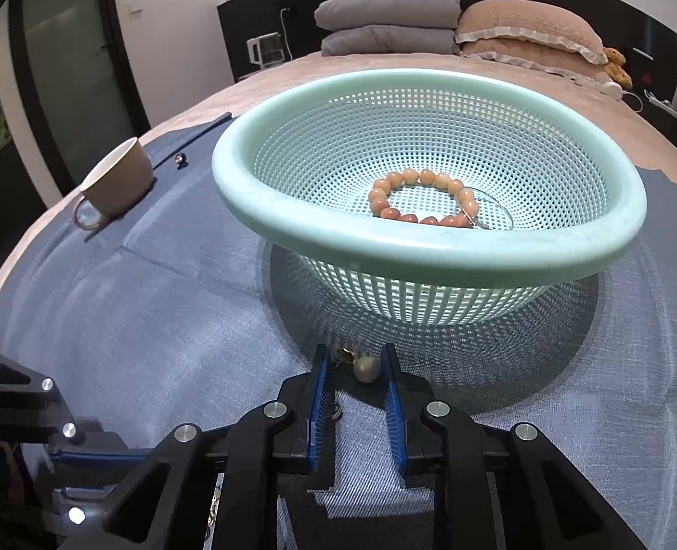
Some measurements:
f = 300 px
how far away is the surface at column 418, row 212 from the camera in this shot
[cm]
18.0cm

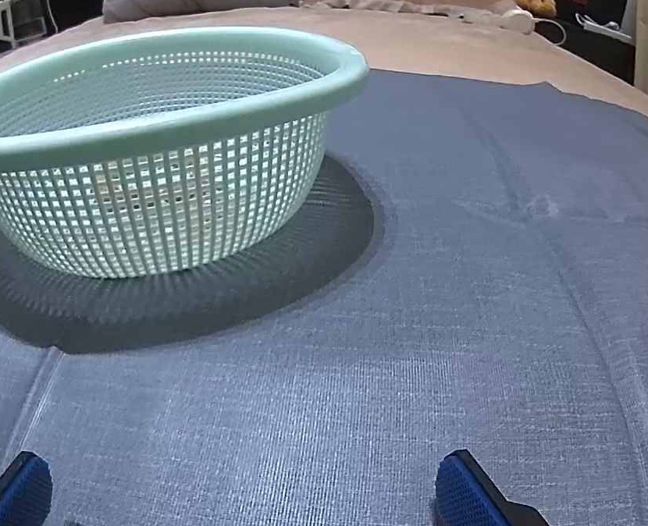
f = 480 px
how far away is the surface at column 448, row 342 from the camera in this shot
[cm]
16.2cm

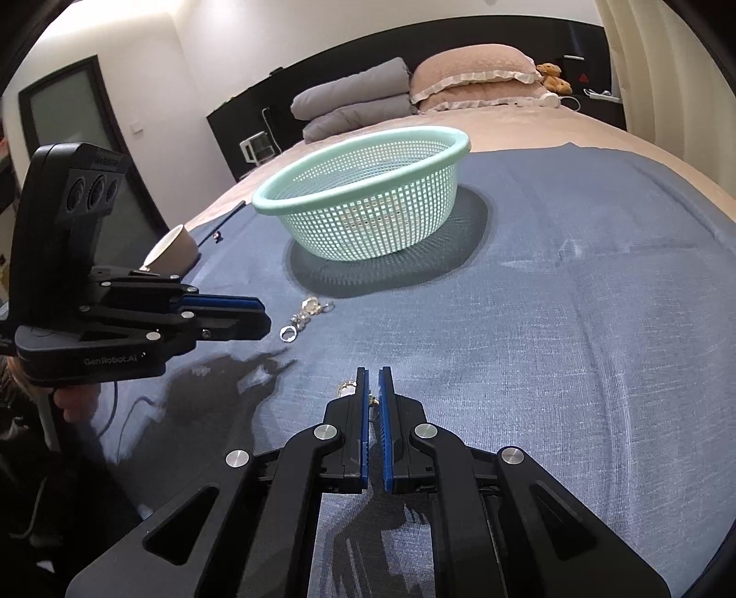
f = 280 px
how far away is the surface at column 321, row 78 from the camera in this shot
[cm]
136.4cm

